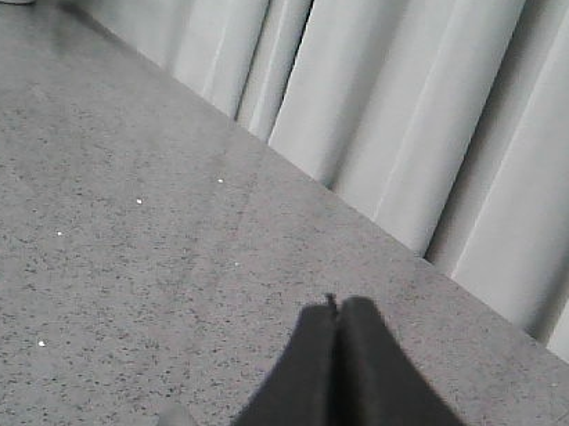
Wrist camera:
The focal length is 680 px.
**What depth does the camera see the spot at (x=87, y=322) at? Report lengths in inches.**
18.6in

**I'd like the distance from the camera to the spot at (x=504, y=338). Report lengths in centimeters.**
63.2cm

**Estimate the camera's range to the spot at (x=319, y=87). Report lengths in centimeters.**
80.8cm

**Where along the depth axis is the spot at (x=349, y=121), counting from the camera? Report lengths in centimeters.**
81.0cm

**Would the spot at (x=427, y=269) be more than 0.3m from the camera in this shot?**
yes

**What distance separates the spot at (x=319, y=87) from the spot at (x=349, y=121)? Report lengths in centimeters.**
5.4cm

